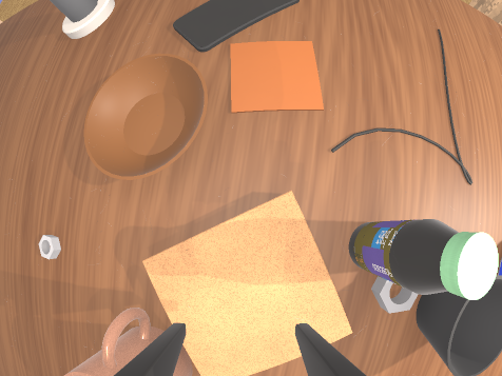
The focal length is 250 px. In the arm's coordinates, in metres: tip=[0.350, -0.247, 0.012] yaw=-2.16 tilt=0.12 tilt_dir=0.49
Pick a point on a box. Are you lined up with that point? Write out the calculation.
Box: pixel (248, 291)
Spot straight below the gripper: (249, 299)
Error right in the picture ~ -0.001 m
Error up in the picture ~ 0.007 m
Picture right, in the arm's axes = (cos(yaw), sin(yaw)) = (cos(-2.16), sin(-2.16)) = (-0.556, -0.831)
Picture up, in the arm's axes = (-sin(yaw), cos(yaw)) = (0.831, -0.556)
Move = error right * picture right + error up * picture up = -0.001 * (-0.556, -0.831) + 0.007 * (0.831, -0.556) = (0.006, -0.003) m
Target = tip + move = (0.350, -0.247) + (0.006, -0.003) = (0.356, -0.250) m
Distance to move = sqrt(0.006**2 + (-0.003)**2) = 0.007 m
Lined up (within 0.02 m)? 0.007 < 0.02, so yes
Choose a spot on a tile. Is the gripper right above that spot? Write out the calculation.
Tile: pixel (274, 77)
Spot straight below the gripper: (249, 299)
Error right in the picture ~ 0.022 m
Error up in the picture ~ 0.204 m
Picture right, in the arm's axes = (cos(yaw), sin(yaw)) = (cos(-2.16), sin(-2.16)) = (-0.556, -0.831)
Picture up, in the arm's axes = (-sin(yaw), cos(yaw)) = (0.831, -0.556)
Move = error right * picture right + error up * picture up = 0.022 * (-0.556, -0.831) + 0.204 * (0.831, -0.556) = (0.157, -0.132) m
Target = tip + move = (0.350, -0.247) + (0.157, -0.132) = (0.507, -0.379) m
Distance to move = sqrt(0.157**2 + (-0.132)**2) = 0.205 m
Lined up (within 0.02 m)? 0.205 >= 0.02, so no
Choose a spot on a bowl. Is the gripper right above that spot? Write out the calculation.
Bowl: pixel (145, 116)
Spot straight below the gripper: (249, 299)
Error right in the picture ~ -0.108 m
Error up in the picture ~ 0.169 m
Picture right, in the arm's axes = (cos(yaw), sin(yaw)) = (cos(-2.16), sin(-2.16)) = (-0.556, -0.831)
Picture up, in the arm's axes = (-sin(yaw), cos(yaw)) = (0.831, -0.556)
Move = error right * picture right + error up * picture up = -0.108 * (-0.556, -0.831) + 0.169 * (0.831, -0.556) = (0.200, -0.004) m
Target = tip + move = (0.350, -0.247) + (0.200, -0.004) = (0.550, -0.251) m
Distance to move = sqrt(0.200**2 + (-0.004)**2) = 0.200 m
Lined up (within 0.02 m)? 0.200 >= 0.02, so no
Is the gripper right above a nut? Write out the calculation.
Nut: pixel (399, 300)
Spot straight below the gripper: (249, 299)
Error right in the picture ~ 0.137 m
Error up in the picture ~ -0.009 m
Picture right, in the arm's axes = (cos(yaw), sin(yaw)) = (cos(-2.16), sin(-2.16)) = (-0.556, -0.831)
Picture up, in the arm's axes = (-sin(yaw), cos(yaw)) = (0.831, -0.556)
Move = error right * picture right + error up * picture up = 0.137 * (-0.556, -0.831) + (-0.009) * (0.831, -0.556) = (-0.084, -0.109) m
Target = tip + move = (0.350, -0.247) + (-0.084, -0.109) = (0.266, -0.356) m
Distance to move = sqrt((-0.084)**2 + (-0.109)**2) = 0.138 m
Lined up (within 0.02 m)? 0.138 >= 0.02, so no
